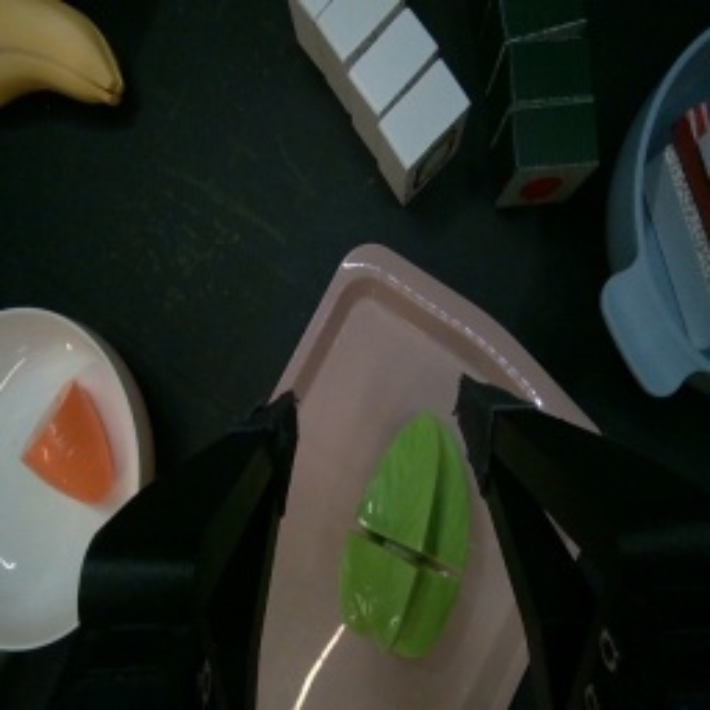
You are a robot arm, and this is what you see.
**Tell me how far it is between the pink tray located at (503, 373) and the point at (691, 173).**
0.125 m or so.

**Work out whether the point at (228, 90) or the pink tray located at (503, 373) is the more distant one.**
I'd go with the point at (228, 90).

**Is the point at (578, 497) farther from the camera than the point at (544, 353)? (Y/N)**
N

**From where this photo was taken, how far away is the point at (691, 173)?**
Somewhere near 0.227 m.

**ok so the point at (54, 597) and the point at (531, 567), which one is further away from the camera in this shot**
It's the point at (54, 597).

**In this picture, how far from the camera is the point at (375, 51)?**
It's about 0.231 m away.

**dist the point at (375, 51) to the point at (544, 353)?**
Roughly 0.156 m in a straight line.

